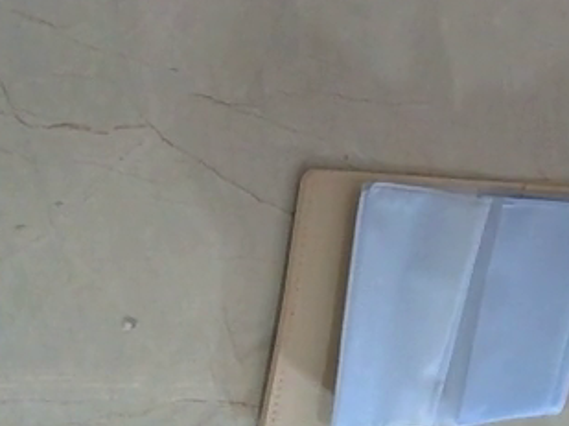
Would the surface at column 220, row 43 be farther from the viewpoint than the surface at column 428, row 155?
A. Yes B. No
B
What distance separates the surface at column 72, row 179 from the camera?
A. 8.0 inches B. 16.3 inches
A
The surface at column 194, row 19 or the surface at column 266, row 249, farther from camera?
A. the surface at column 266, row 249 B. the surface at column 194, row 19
A
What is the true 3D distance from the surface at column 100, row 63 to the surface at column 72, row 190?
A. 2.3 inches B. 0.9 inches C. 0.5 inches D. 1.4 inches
D
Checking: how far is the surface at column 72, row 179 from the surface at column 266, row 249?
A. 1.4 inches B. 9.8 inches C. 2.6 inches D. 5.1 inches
C
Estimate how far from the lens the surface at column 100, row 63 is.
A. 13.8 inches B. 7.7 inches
B
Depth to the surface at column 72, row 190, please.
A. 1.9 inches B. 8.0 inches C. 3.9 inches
B
